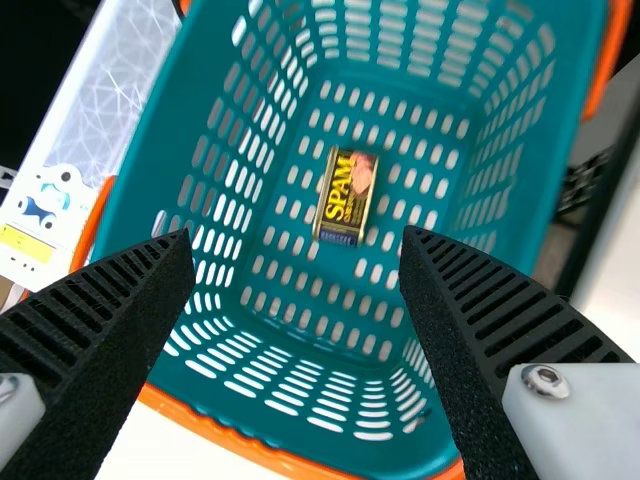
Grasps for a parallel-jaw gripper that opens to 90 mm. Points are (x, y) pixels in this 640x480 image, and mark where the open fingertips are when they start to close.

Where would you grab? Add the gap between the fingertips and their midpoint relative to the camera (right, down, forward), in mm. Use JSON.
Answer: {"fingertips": [[315, 194], [381, 207]], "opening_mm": 72, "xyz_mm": [30, -35, 413]}

